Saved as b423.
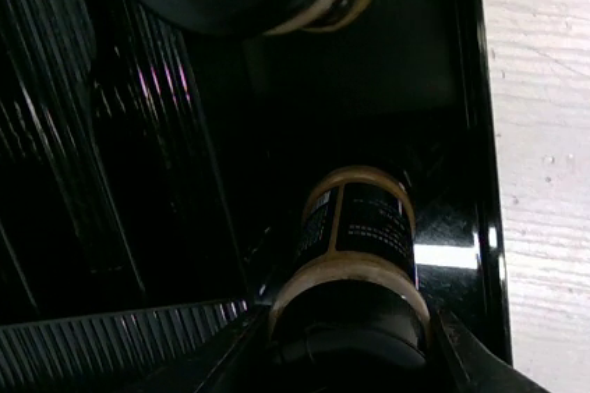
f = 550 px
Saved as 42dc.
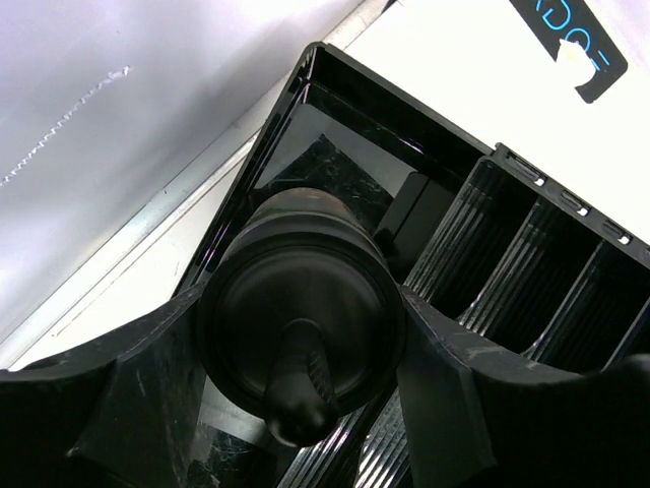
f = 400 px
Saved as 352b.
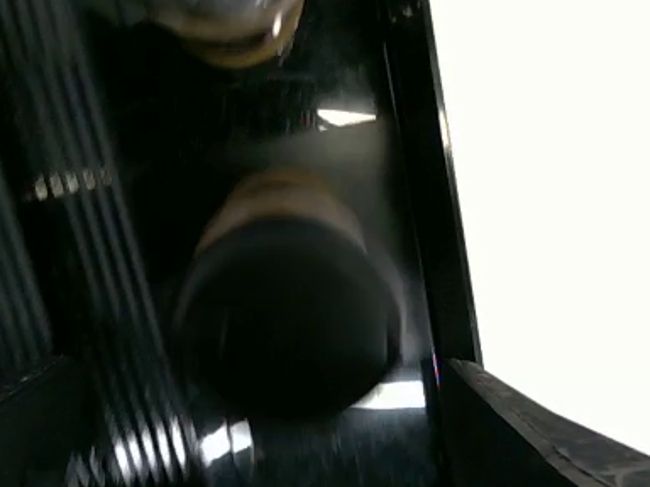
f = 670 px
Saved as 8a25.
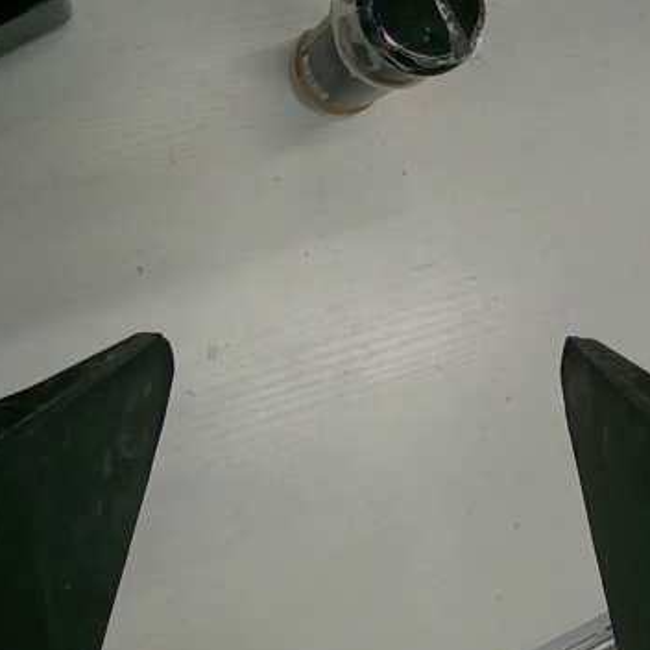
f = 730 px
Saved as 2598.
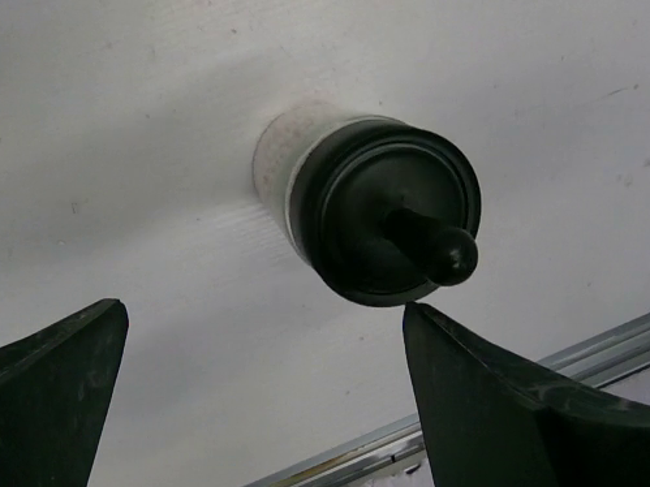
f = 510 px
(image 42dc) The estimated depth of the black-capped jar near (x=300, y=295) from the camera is 10 cm.
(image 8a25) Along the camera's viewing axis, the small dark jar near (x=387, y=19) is 21 cm out.
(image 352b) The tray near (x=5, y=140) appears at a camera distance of 20 cm.
